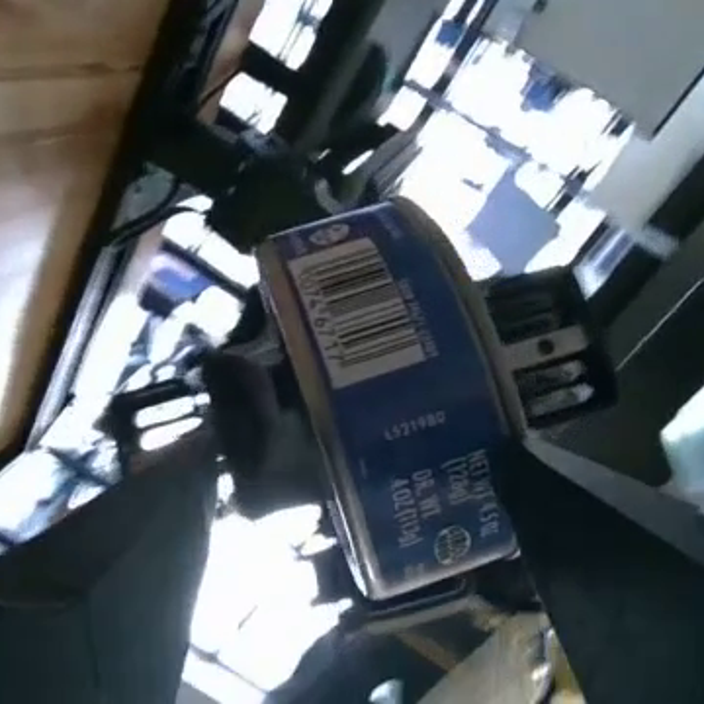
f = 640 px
How big is the gap between the gripper tips and the barcode @ column 351, row 296? Reply in plain English.
Answer:
It's 0.029 m.
How big is the gap between the gripper tips and the blue side label @ column 421, row 427? Reply in plain English.
Answer:
It's 0.010 m.
